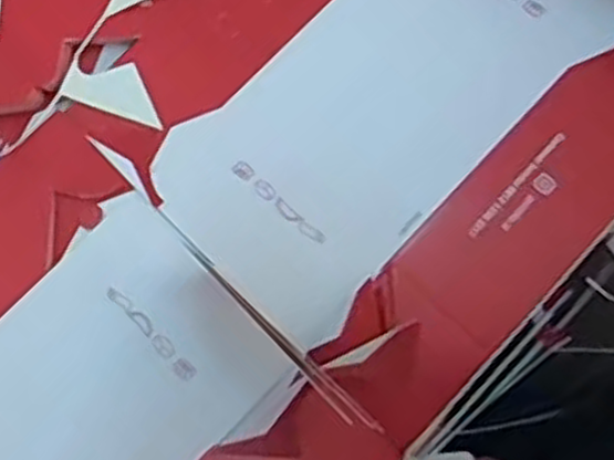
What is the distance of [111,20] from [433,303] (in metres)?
0.239

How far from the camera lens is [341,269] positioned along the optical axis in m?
0.428

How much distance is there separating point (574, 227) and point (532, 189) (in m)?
0.028

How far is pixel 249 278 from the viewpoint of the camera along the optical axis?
16.73 inches

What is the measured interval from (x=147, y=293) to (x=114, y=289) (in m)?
0.018

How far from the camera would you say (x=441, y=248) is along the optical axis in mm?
443

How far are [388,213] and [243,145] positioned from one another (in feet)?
0.275

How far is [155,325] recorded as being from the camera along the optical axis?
420mm

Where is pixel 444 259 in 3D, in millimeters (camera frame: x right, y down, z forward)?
(69, 13, 445)

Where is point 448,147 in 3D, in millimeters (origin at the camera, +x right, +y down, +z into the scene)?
(74, -45, 450)

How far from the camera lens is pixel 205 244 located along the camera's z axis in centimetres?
42.7

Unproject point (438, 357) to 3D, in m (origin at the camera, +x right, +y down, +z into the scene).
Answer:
(0.064, 0.063, 0.443)

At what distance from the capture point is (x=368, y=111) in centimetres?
45.1

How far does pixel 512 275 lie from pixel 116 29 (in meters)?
0.256

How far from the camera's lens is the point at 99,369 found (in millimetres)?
417

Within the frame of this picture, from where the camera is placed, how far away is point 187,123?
44.1 cm

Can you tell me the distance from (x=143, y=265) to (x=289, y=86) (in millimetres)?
127

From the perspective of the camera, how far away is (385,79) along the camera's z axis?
0.455 meters
